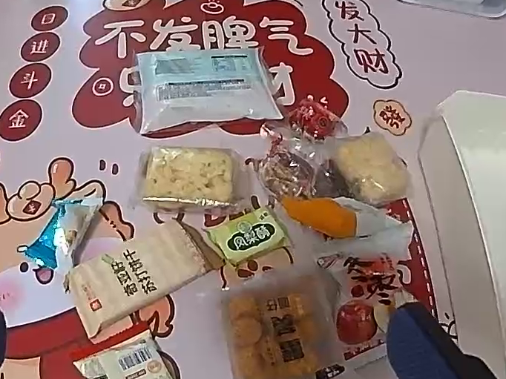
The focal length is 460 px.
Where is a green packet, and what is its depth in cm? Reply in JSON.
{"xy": [241, 238], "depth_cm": 39.6}
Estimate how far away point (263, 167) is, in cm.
42.5
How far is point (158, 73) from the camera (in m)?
0.50
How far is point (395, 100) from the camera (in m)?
0.52
